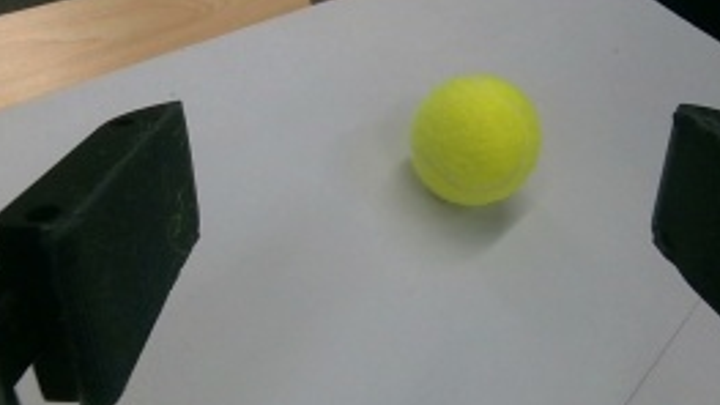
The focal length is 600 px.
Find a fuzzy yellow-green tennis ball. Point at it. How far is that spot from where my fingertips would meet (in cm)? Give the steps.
Where the fingertips would meet: at (414, 163), depth ≈ 10.8 cm
Fuzzy yellow-green tennis ball: at (474, 138), depth ≈ 27.5 cm
Forward = object depth − fingertip depth = 27.5 − 10.8 = 16.7 cm
Right of the fingertips ≈ 3.5 cm
Down from the fingertips ≈ -1.9 cm
Straight-line distance = √(forward² + right² + down²) = √(16.7² + 3.5² + (-1.9)²) = 17.2 cm
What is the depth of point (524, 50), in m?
0.433
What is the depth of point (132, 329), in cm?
8.1
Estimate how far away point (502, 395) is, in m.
0.251
